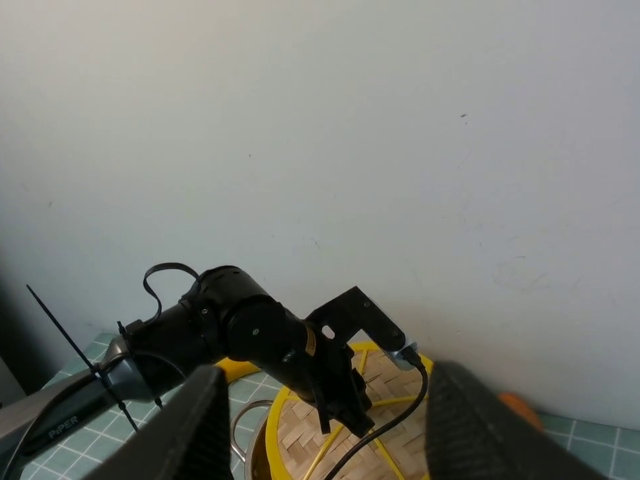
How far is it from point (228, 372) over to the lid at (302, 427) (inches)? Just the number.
10.0
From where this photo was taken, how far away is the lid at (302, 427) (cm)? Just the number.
71.6
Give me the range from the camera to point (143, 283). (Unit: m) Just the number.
0.964
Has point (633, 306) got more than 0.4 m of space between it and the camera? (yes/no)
yes
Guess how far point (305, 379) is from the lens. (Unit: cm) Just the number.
53.7
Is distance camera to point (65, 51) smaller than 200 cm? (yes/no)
yes
